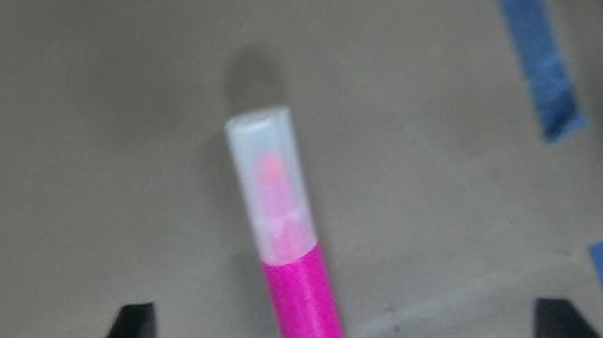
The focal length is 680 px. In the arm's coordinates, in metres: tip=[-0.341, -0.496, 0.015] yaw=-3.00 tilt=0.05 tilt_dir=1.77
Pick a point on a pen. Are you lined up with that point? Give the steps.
Pen: at (293, 280)
Going straight down, the gripper lands at: (336, 280)
Offset right in the picture ≈ -0.012 m
Offset up in the picture ≈ 0.004 m
Picture right, in the arm's axes = (cos(yaw), sin(yaw)) = (cos(-3.00), sin(-3.00)) = (-0.990, -0.141)
Picture up, in the arm's axes = (-sin(yaw), cos(yaw)) = (0.141, -0.990)
Move = offset right * picture right + offset up * picture up = -0.012 * (-0.990, -0.141) + 0.004 * (0.141, -0.990) = (0.012, -0.002) m
Goal = tip + move = (-0.341, -0.496) + (0.012, -0.002) = (-0.329, -0.498) m
Length of the move = sqrt(0.012^2 + (-0.002)^2) = 0.012 m
Lined up (within 0.02 m)? 0.012 < 0.02, so yes
